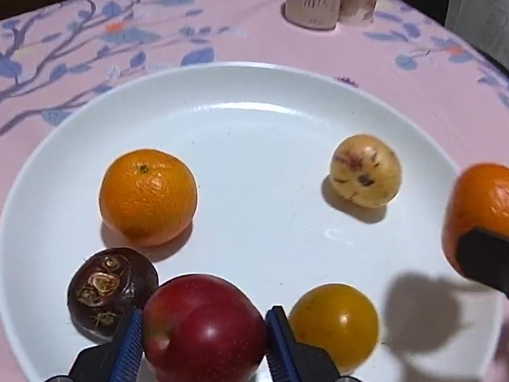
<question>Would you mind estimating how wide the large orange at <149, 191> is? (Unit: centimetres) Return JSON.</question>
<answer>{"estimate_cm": 4.5}</answer>
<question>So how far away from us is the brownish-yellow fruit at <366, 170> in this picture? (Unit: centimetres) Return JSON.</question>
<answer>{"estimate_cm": 17.9}</answer>
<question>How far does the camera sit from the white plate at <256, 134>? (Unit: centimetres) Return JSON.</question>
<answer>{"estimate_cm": 24.0}</answer>
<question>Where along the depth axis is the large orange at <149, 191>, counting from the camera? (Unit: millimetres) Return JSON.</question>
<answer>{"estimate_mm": 160}</answer>
